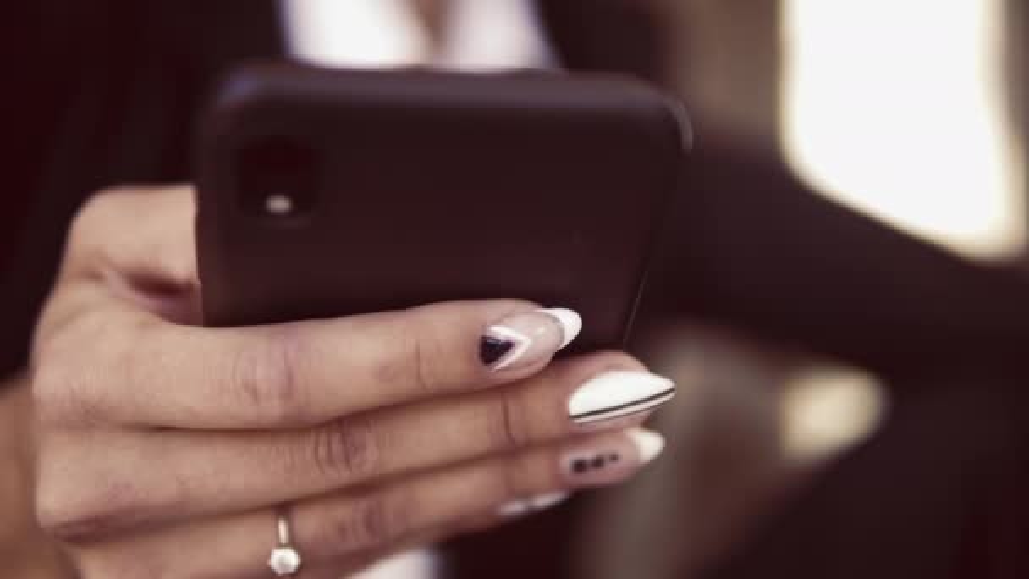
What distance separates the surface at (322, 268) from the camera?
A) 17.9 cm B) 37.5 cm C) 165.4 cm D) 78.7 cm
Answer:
A
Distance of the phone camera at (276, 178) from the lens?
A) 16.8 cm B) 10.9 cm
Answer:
A
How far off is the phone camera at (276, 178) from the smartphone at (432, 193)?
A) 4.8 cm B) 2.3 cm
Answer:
B
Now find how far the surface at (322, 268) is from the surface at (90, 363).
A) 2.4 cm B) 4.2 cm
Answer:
B
